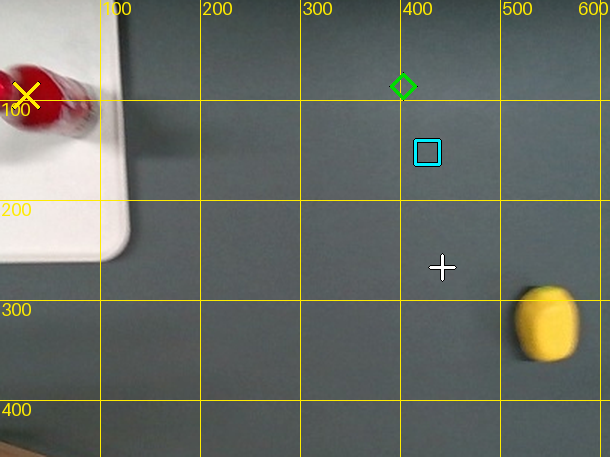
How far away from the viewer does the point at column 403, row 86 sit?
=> 58.1 centimeters
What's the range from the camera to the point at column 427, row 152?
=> 59.1 centimeters
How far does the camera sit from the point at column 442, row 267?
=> 60.7 centimeters
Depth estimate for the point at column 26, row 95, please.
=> 41.3 centimeters
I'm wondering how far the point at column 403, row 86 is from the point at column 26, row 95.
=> 34.3 centimeters
